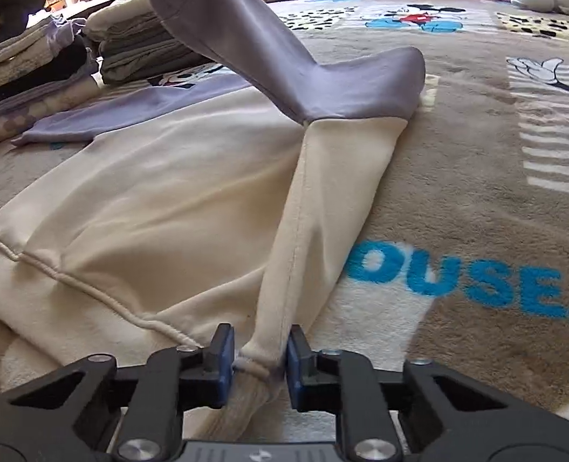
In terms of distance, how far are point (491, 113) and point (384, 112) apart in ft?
0.355

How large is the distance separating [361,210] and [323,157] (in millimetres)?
40

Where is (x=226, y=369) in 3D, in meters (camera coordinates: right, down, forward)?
(-0.014, 0.035, 0.096)

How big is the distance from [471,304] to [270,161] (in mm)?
173

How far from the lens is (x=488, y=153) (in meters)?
0.260

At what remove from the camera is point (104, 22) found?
1.858 feet

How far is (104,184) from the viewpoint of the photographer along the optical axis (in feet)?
0.977

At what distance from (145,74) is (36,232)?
46.4cm

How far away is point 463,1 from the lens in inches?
35.68

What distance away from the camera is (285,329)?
5.10 inches

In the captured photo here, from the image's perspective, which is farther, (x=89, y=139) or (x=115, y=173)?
(x=89, y=139)

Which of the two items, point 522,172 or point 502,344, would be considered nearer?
point 502,344

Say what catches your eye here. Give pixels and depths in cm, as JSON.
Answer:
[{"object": "lilac sleeve", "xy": [262, 37], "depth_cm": 29.8}, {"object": "bed", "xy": [505, 177], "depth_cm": 23.2}]

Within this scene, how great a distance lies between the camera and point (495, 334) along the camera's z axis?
0.150 metres

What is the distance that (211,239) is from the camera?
8.51 inches

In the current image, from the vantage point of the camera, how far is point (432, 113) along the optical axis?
0.324 m

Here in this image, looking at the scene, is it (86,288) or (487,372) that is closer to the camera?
(487,372)

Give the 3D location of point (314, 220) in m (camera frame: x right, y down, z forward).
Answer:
(0.014, -0.005, 0.191)
